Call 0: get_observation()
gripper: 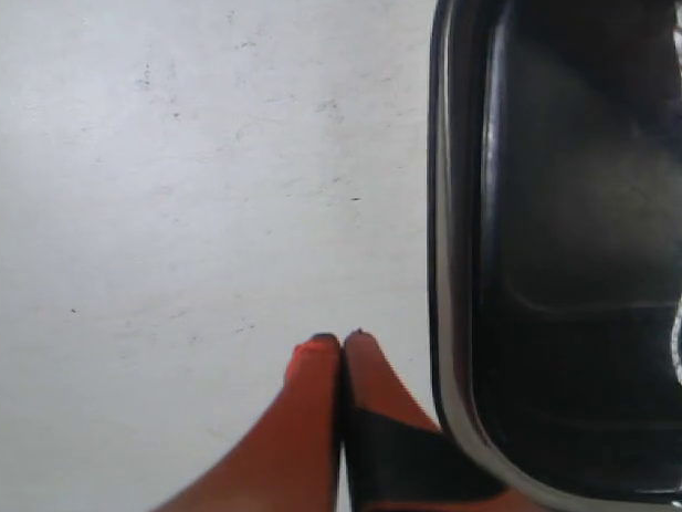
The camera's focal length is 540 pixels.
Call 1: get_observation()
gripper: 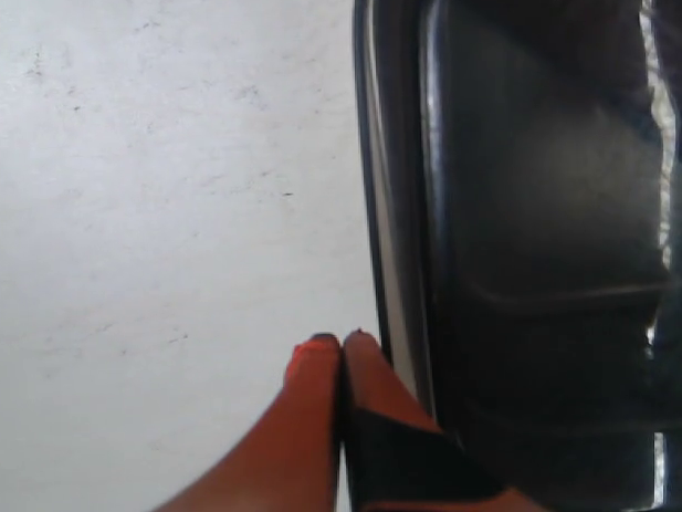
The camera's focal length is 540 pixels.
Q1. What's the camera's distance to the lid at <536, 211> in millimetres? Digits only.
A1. 179

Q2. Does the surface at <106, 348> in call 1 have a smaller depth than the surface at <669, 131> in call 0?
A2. no

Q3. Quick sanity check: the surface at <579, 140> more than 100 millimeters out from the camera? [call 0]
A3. yes

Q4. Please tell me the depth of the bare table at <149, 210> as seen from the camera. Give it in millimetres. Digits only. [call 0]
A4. 212

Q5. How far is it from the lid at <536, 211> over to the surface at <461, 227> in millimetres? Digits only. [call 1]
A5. 24

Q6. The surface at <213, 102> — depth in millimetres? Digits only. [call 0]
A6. 193

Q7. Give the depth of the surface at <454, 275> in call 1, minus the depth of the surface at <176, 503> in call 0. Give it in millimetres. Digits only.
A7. 129

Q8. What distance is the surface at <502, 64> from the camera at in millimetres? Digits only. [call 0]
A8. 176

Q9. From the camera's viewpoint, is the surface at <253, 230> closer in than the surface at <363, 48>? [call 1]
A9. no

